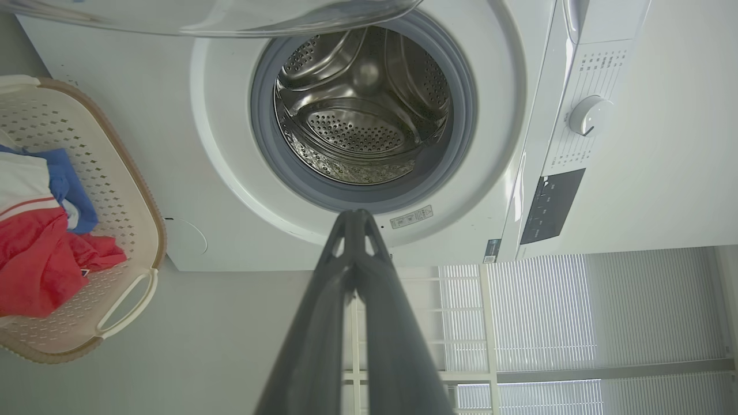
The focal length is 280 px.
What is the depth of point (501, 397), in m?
1.617
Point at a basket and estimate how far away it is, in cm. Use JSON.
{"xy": [52, 119], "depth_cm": 35.1}
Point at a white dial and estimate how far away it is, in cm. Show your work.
Position in the image: (590, 114)
Edge pixels: (581, 134), (598, 95)
Apparent span = √((598 - 581)² + (134 - 95)²) = 43 px
Real span ≈ 5.8 cm
Depth = focal length × real span / apparent span = 280 × 5.8 / 43 = 37.8 cm
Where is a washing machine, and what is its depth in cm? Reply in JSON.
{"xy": [421, 117], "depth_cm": 78.4}
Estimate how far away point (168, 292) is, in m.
0.649
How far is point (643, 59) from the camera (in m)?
0.379
